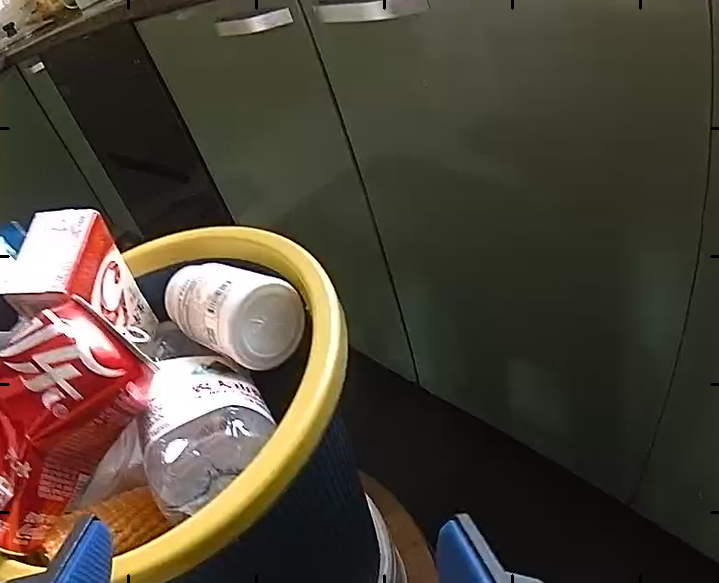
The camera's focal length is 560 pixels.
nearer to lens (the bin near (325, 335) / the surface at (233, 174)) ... the bin near (325, 335)
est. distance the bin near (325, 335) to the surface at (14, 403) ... 5 inches
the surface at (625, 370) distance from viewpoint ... 22 inches
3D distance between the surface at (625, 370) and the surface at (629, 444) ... 5 inches
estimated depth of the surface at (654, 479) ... 24 inches
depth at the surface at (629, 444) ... 24 inches
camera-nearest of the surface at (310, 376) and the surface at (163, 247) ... the surface at (310, 376)
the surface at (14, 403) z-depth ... 7 inches
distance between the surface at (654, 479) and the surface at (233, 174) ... 31 inches
